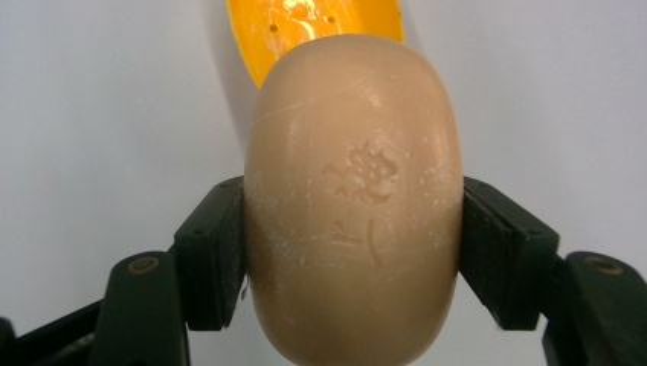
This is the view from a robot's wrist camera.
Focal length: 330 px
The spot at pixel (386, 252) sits 7.7 centimetres from the camera.
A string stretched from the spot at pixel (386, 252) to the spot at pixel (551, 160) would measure 18.6 centimetres.
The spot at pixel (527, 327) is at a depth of 7.2 centimetres.
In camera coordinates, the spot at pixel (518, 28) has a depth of 21.6 centimetres.
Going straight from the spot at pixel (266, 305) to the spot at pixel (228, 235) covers 2.2 centimetres.
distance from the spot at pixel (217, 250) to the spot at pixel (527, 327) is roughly 6.9 centimetres
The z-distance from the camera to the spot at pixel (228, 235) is 7.6 centimetres.
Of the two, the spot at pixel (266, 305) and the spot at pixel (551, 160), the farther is the spot at pixel (551, 160).
